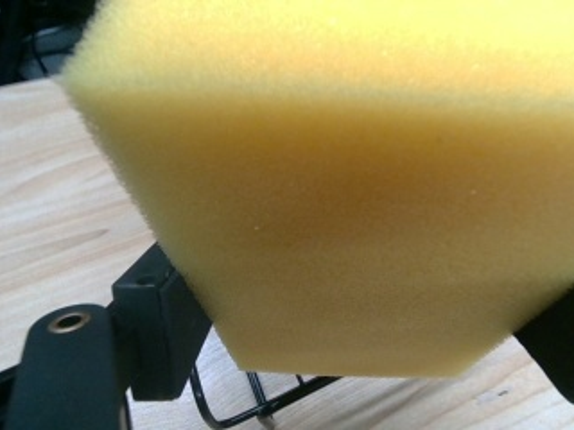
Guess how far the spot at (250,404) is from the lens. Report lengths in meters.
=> It's about 0.185 m away.
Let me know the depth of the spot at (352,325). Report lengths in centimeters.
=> I'd estimate 7.1 cm.
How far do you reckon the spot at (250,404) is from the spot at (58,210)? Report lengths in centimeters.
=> They're about 17.2 cm apart.
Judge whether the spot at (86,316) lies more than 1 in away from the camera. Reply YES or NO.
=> YES
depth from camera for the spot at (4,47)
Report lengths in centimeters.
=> It's about 135.8 cm away.
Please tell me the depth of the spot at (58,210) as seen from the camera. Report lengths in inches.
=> It's 10.1 in away.
